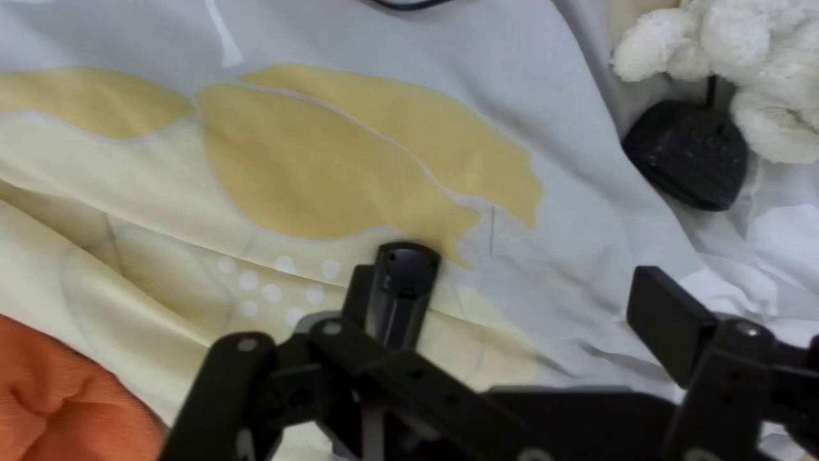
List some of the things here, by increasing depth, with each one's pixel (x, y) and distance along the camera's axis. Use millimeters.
- white plush toy: [769, 49]; 320 mm
- orange cushion: [56, 403]; 320 mm
- black plastic device: [695, 155]; 347 mm
- black plastic device: [388, 299]; 348 mm

